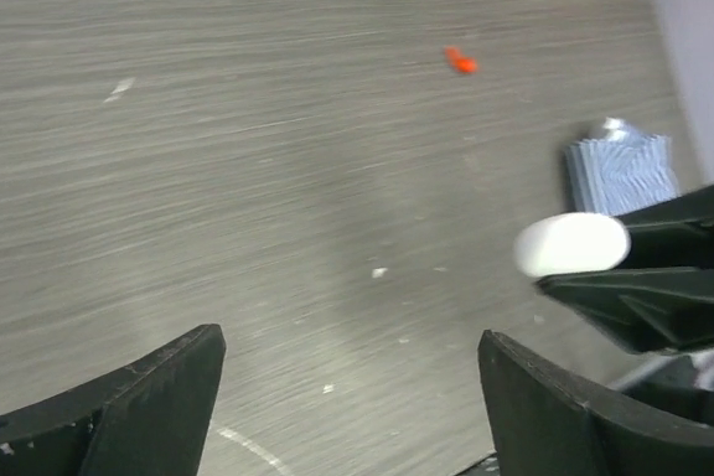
How much is the width of the case at (570, 247)?
1) 1.7 cm
2) 2.8 cm
3) 4.7 cm
4) 7.7 cm

2)

real length of the case at (570, 247)?
1) 5.3 cm
2) 8.3 cm
3) 20.9 cm
4) 13.2 cm

1)

